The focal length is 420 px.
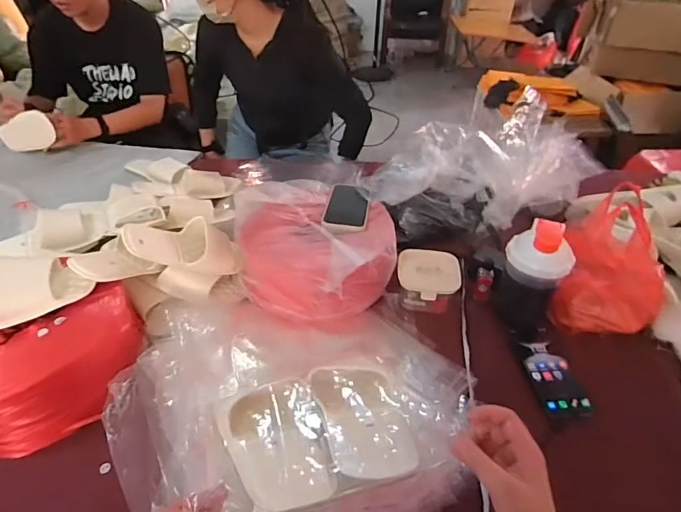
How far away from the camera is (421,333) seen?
0.763m

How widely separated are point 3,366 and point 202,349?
0.257 metres

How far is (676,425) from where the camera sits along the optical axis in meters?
0.637

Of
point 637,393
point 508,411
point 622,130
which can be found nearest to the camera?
point 508,411

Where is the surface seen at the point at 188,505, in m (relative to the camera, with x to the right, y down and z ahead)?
(-0.139, 0.228, 0.382)

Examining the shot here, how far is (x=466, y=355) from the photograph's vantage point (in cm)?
71.9

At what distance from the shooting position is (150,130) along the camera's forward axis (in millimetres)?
1843

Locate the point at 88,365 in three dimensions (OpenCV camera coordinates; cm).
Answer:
(-37.3, 16.1, 61.2)

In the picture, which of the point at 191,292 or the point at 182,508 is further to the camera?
the point at 191,292

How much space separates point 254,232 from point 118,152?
87.7 cm

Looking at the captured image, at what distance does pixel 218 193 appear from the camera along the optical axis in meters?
1.144

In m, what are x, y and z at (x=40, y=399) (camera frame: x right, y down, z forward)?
(-0.415, 0.197, 0.569)

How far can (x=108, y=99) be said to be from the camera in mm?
1645

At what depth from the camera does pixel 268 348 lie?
0.696m

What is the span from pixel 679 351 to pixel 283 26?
43.99 inches

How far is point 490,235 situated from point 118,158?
1137mm

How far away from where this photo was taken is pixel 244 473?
1.433 ft

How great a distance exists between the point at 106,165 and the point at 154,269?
0.731m

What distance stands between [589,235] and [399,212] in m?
0.363

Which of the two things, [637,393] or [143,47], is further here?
[143,47]

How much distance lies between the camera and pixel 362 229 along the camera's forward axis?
2.578 feet

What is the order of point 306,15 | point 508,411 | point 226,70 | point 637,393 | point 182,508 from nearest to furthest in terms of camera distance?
point 182,508 < point 508,411 < point 637,393 < point 306,15 < point 226,70

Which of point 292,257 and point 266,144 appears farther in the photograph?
point 266,144
